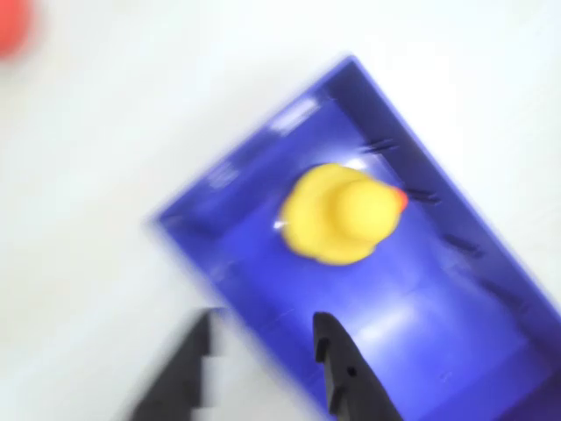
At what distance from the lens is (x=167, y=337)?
0.204m

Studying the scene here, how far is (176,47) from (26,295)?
0.645 feet

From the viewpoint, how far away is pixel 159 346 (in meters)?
0.206

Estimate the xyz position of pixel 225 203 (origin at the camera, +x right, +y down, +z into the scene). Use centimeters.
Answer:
(-2.0, -1.8, 19.8)

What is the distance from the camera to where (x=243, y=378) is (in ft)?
0.676

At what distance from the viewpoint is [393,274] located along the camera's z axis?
0.196 meters

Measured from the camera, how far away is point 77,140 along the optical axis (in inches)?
8.34

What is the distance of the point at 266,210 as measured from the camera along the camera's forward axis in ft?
0.651

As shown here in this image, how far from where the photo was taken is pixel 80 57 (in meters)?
0.211

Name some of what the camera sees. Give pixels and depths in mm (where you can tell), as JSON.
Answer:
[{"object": "duck", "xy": [343, 212]}, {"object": "box", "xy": [456, 289], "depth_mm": 194}]

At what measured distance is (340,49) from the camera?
0.199 m

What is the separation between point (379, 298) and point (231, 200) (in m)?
0.114

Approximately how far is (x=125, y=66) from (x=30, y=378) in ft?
0.735

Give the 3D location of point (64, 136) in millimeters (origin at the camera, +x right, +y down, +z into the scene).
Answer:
(-133, -65, 213)

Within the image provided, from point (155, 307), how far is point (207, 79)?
0.515 feet
